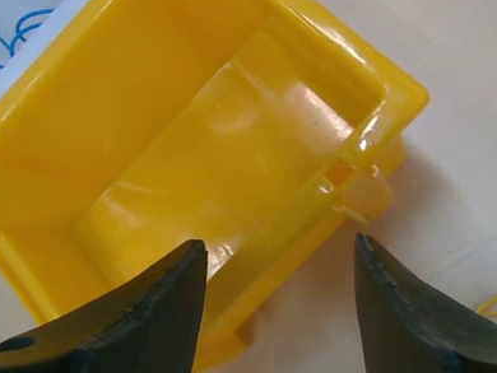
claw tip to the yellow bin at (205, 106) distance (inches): 5
